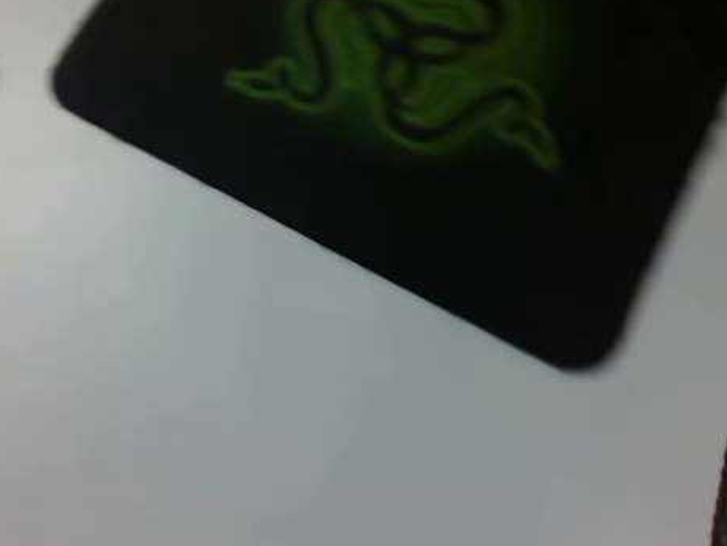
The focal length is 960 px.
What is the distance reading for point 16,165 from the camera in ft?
1.404

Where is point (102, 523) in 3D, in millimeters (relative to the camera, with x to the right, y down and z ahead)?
(-106, 101, 390)

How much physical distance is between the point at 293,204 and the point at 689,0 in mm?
213

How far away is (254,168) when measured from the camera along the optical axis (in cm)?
43.2

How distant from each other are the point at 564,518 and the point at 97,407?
0.197 metres

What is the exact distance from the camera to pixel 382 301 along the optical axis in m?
0.419

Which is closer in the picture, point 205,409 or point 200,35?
point 205,409

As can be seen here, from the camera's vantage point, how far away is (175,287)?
0.417 m

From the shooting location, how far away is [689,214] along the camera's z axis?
435mm

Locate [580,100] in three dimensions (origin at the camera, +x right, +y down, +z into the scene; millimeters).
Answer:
(99, -79, 447)

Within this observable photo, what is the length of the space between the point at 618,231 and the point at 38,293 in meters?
0.254

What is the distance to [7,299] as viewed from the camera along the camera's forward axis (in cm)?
41.2

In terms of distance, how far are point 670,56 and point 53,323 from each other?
12.00 inches

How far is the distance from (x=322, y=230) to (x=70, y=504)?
0.509 feet

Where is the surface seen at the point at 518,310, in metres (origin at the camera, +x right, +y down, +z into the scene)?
(0.067, 0.016, 0.420)

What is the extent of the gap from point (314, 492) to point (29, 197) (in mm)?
180

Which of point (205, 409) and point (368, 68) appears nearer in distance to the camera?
point (205, 409)

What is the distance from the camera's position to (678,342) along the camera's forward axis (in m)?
0.419

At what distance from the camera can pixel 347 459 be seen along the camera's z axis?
15.78 inches

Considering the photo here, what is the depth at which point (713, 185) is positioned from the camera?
0.439 metres
